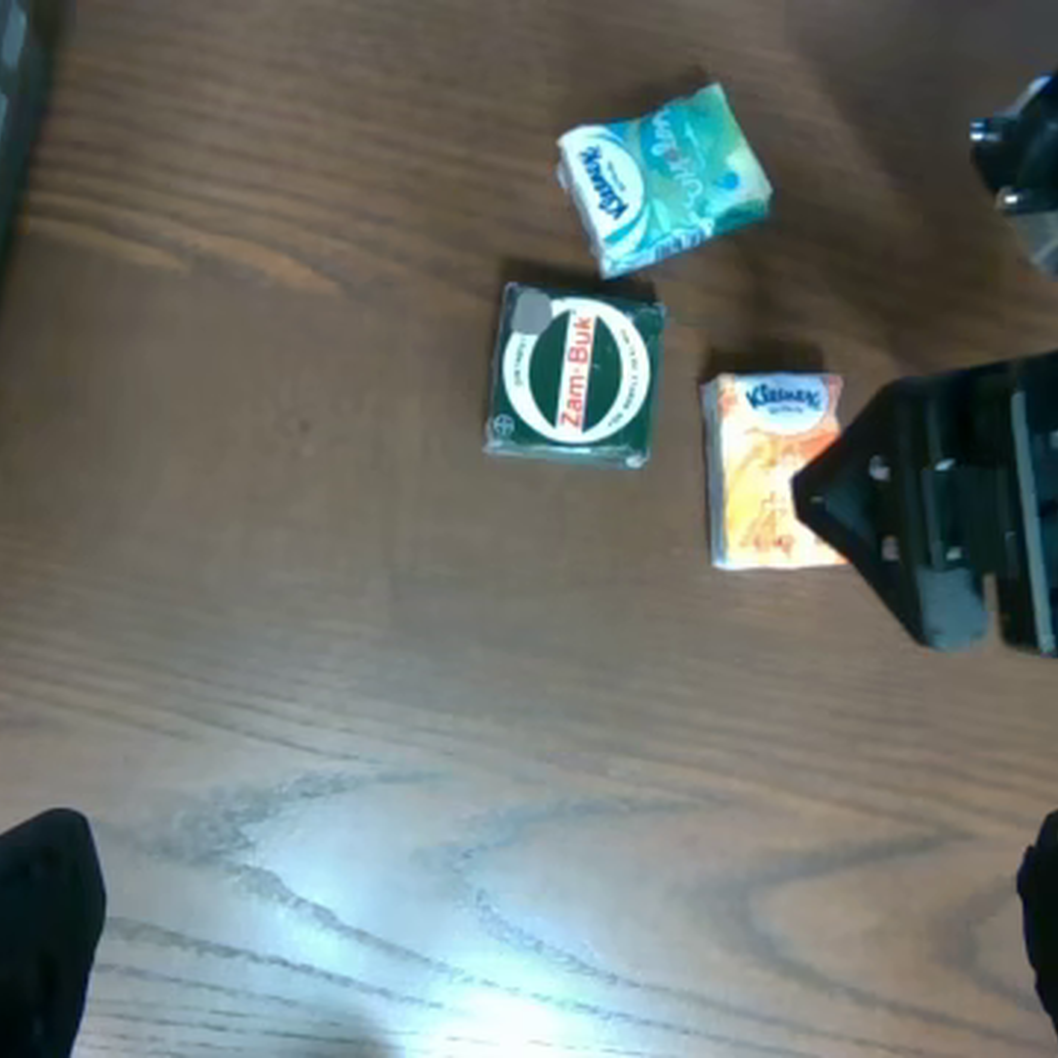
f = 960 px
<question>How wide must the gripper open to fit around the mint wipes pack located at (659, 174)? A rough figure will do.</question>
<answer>7 cm</answer>
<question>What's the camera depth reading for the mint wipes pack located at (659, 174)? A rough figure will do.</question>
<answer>36 cm</answer>
